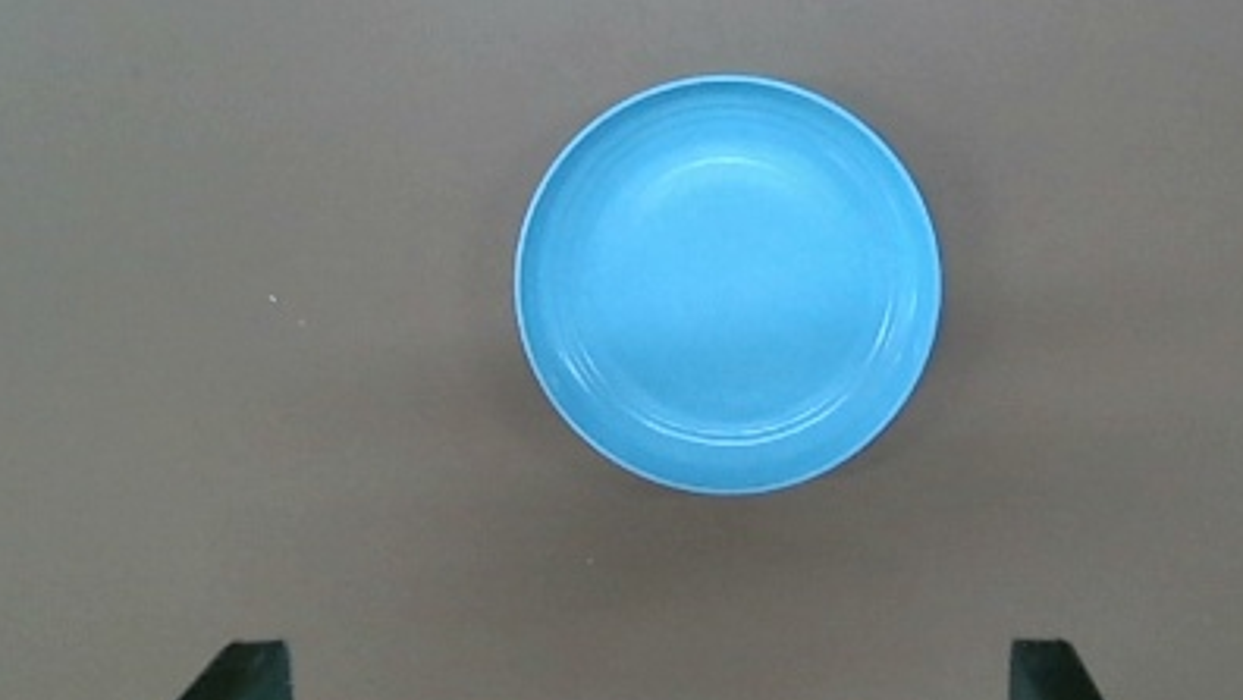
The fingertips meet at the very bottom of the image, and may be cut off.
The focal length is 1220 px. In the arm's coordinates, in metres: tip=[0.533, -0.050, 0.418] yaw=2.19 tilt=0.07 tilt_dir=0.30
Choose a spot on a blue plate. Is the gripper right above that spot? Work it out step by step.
Blue plate: at (726, 280)
Where the gripper would land: (729, 206)
Offset right in the image: about -0.002 m
Offset up in the image: about -0.035 m
Image right, in the arm's axes = (cos(yaw), sin(yaw)) = (cos(2.19), sin(2.19)) = (-0.580, 0.814)
Image up, in the arm's axes = (-sin(yaw), cos(yaw)) = (-0.814, -0.580)
Move = offset right * image right + offset up * image up = -0.002 * (-0.580, 0.814) + (-0.035) * (-0.814, -0.580) = (0.030, 0.019) m
Target = tip + move = (0.533, -0.050) + (0.030, 0.019) = (0.563, -0.031) m
Length of the move = sqrt(0.030^2 + 0.019^2) = 0.036 m
Lined up (within 0.02 m)? 0.036 >= 0.02, so no
